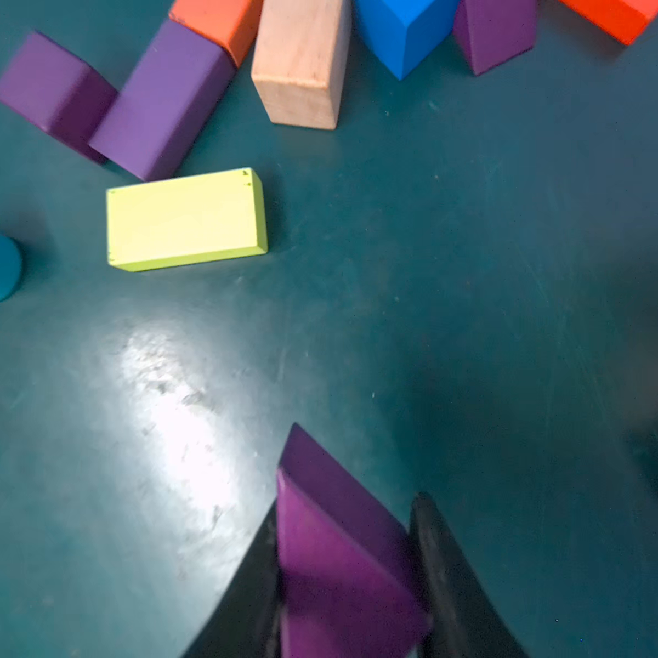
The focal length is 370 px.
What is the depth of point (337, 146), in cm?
15.8
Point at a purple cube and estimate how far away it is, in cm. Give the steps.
Location: (49, 85)
Opposite edges: (43, 131), (88, 66)
Size in pixels = √((88 − 43)² + (131 − 66)²) = 79 px
Real size ≈ 2.9 cm
Depth = focal length × real size ÷ size in pixels = 370 × 2.9 ÷ 79 = 13.6 cm
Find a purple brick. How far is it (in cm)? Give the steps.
Location: (184, 72)
Opposite edges: (125, 169), (205, 38)
Size in pixels = √((205 − 125)² + (169 − 38)²) = 153 px
Real size ≈ 6.0 cm
Depth = focal length × real size ÷ size in pixels = 370 × 6.0 ÷ 153 = 14.5 cm
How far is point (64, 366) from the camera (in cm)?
15.9
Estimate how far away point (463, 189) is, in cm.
15.2
